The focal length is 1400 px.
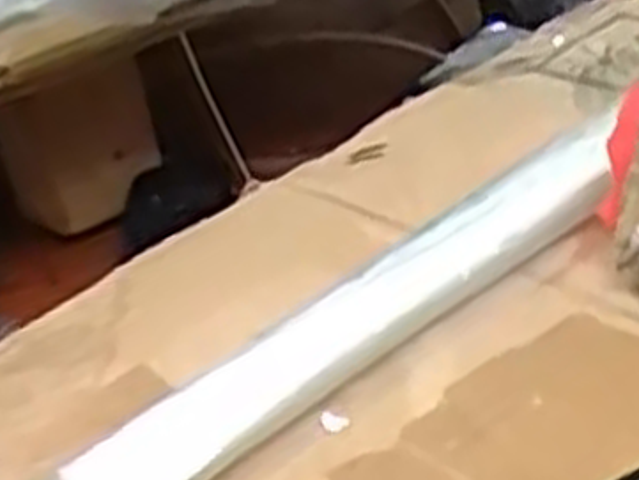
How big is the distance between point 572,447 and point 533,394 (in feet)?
0.078

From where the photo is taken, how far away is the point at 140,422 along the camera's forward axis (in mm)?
346

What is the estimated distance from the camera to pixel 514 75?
501 mm

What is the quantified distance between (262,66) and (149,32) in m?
0.267

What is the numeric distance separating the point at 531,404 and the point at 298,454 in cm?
5.7

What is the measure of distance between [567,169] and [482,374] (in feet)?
0.263

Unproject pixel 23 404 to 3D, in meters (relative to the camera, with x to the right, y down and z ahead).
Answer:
(-0.081, 0.045, 0.391)

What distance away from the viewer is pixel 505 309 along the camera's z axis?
0.371 m

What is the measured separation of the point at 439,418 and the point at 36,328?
14.1 cm

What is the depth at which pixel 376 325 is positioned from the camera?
0.363 m

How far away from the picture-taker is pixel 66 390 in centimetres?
38.7

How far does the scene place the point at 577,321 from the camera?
355mm

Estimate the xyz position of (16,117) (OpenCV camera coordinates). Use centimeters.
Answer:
(-14.4, -5.8, 67.5)

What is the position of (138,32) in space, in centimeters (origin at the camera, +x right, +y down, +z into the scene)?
(-8.5, -9.7, 66.2)

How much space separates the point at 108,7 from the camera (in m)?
0.641

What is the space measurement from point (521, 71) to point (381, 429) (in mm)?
206

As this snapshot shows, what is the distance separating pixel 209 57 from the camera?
3.000 ft

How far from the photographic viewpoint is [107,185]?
0.764m
